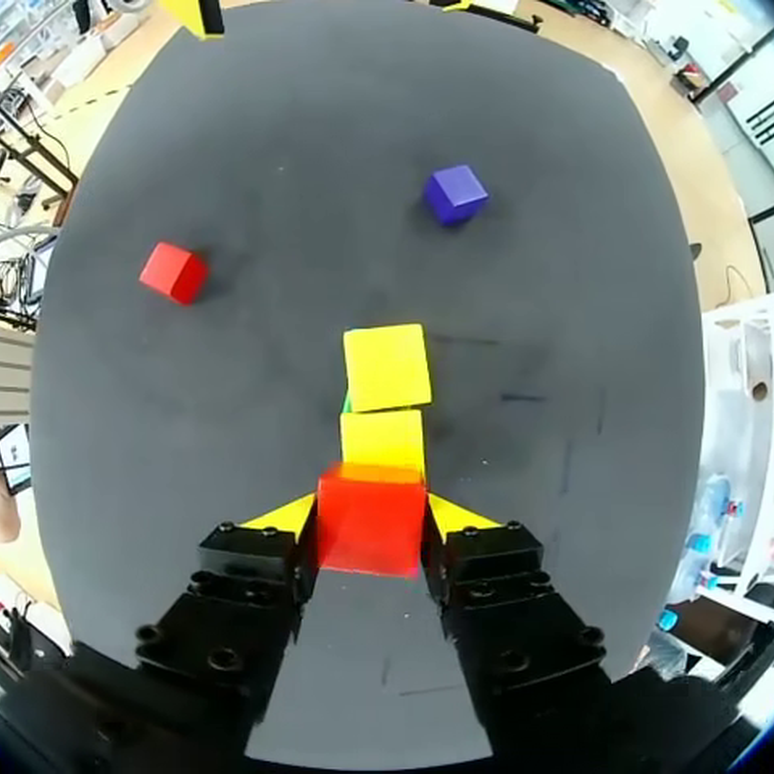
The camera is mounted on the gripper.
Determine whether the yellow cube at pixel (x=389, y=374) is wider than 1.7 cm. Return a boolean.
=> true
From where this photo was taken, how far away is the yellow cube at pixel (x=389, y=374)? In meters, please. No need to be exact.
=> 0.12
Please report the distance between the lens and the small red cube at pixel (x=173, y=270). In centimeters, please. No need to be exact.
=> 18
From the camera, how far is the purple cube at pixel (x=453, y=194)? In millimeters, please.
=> 197
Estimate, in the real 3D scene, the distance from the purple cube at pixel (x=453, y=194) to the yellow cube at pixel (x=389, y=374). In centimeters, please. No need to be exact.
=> 15
